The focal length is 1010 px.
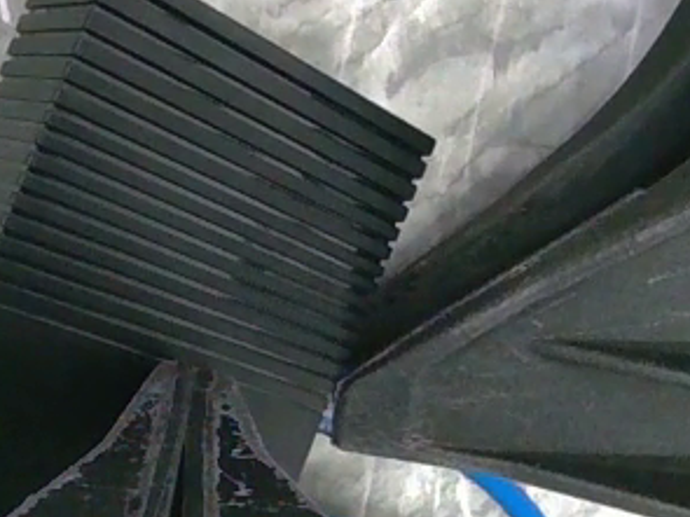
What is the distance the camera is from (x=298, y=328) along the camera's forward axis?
0.16 metres

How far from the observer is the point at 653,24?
0.24m

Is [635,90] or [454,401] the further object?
[635,90]

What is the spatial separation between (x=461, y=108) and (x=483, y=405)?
0.226 ft

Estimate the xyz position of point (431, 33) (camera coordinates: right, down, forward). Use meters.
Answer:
(0.017, -0.044, 0.203)

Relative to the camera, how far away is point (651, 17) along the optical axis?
0.777 feet

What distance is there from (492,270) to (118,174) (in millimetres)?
79

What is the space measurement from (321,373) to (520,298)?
3.4 cm

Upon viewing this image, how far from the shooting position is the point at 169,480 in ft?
0.32

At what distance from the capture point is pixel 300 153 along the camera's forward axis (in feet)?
0.52

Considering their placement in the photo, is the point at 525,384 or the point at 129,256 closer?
the point at 129,256

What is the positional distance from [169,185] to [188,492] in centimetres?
6.2

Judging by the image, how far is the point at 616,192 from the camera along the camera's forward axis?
0.625 feet

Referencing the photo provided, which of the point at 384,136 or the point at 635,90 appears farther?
the point at 635,90

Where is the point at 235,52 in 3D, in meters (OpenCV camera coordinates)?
(-0.016, -0.030, 0.147)

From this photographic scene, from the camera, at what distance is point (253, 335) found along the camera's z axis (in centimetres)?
15.8

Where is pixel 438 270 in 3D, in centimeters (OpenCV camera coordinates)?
(1.7, 0.2, 19.2)

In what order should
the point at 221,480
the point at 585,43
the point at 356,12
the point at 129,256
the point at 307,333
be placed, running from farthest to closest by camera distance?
the point at 585,43, the point at 356,12, the point at 307,333, the point at 129,256, the point at 221,480

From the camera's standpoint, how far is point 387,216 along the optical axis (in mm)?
169

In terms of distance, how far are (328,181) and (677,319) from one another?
0.06m

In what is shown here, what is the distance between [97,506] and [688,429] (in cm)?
11.4

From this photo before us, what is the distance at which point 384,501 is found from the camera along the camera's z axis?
0.22 meters

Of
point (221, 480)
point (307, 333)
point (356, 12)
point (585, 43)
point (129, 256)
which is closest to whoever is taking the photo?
point (221, 480)
